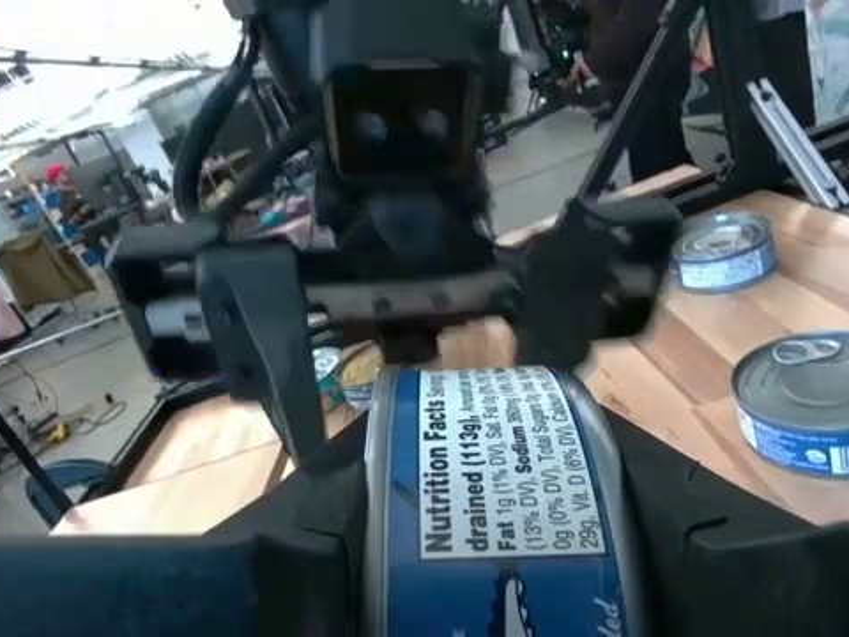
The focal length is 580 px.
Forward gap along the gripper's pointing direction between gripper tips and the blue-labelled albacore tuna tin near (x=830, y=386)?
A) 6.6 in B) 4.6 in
A)
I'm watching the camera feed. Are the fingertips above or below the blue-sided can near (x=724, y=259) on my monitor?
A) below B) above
A)
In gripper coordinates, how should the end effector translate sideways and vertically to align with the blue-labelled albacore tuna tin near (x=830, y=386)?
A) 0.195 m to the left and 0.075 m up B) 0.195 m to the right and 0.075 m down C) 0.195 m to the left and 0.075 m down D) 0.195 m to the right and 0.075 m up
B)
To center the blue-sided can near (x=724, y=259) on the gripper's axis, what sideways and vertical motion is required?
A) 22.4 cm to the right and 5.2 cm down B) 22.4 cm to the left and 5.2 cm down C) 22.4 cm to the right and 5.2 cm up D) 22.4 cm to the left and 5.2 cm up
A)
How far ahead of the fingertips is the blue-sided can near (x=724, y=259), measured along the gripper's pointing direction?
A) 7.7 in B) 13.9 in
B)
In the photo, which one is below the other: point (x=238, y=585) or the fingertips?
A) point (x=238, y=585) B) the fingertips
A)
